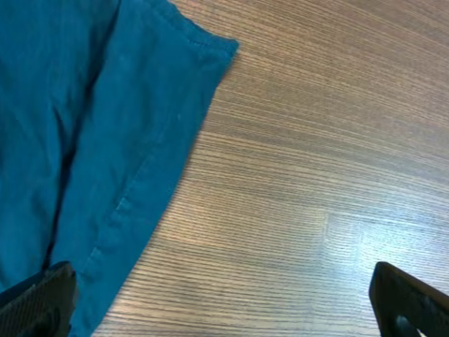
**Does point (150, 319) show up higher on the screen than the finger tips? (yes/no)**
No.

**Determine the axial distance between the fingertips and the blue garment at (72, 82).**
About 4.4 in along the axis.

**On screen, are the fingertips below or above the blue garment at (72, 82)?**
The fingertips appear below the blue garment at (72, 82) in the image.

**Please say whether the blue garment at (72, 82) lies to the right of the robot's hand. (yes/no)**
No.

